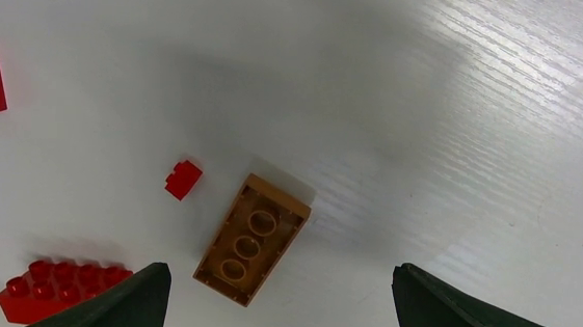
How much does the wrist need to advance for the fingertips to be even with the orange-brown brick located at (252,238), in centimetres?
3.2
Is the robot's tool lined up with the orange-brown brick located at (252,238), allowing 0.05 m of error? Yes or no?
yes
